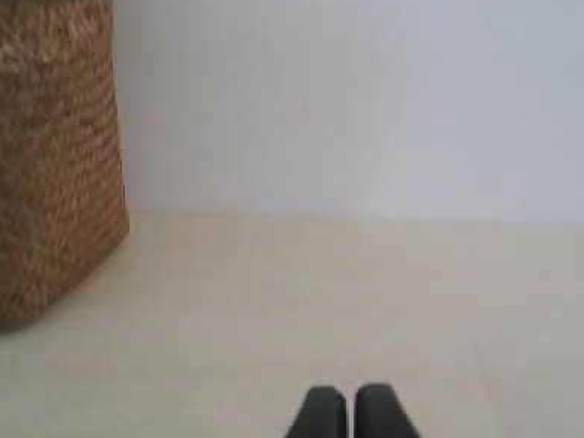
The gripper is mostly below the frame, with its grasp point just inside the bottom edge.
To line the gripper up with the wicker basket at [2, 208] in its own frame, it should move 0.217 m left and 0.073 m down.
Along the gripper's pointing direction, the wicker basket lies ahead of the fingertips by 0.346 m.
